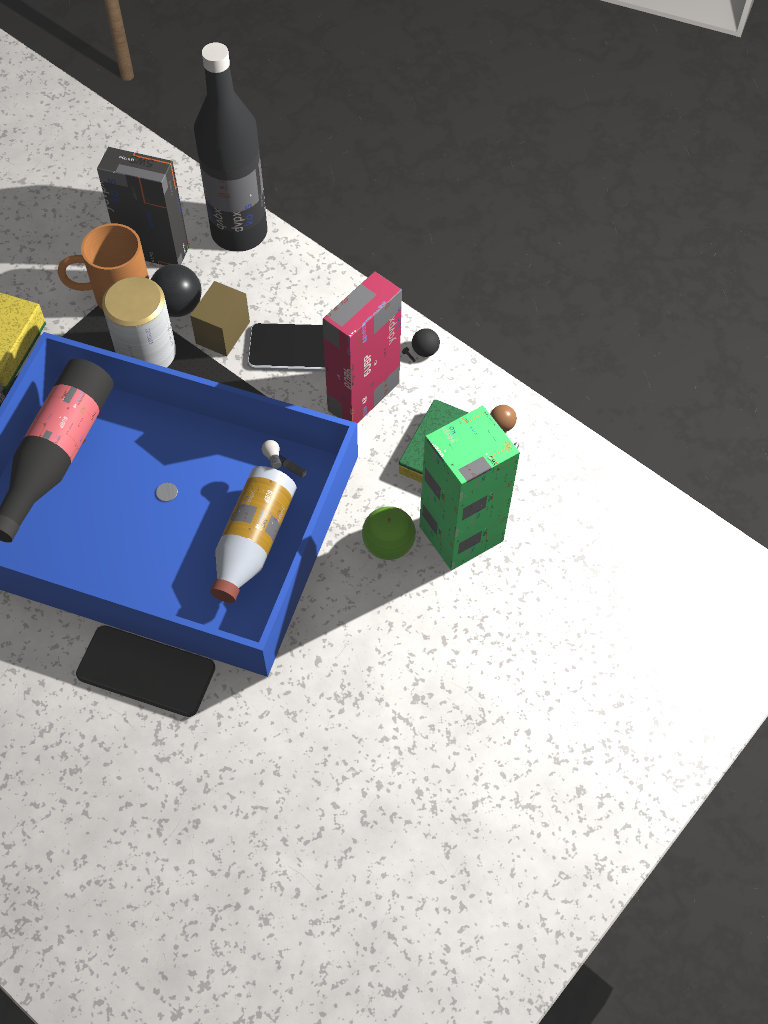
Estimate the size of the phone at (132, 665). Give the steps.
Actual size ≈ 14.1 cm
Edges: (86, 650), (205, 690)
Apparent size = sqrt((205 - 86)^2 + (690 - 650)^2) = 126 px
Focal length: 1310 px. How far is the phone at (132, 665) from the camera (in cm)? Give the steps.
Depth = focal length * actual size / apparent size = 1310 * 14.1 / 126 = 146.6 cm
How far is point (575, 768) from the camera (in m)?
1.393
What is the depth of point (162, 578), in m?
1.494
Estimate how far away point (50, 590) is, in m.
1.435
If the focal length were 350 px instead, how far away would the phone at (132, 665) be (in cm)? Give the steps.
Depth = focal length * actual size / apparent size = 350 * 14.1 / 126 = 39.2 cm
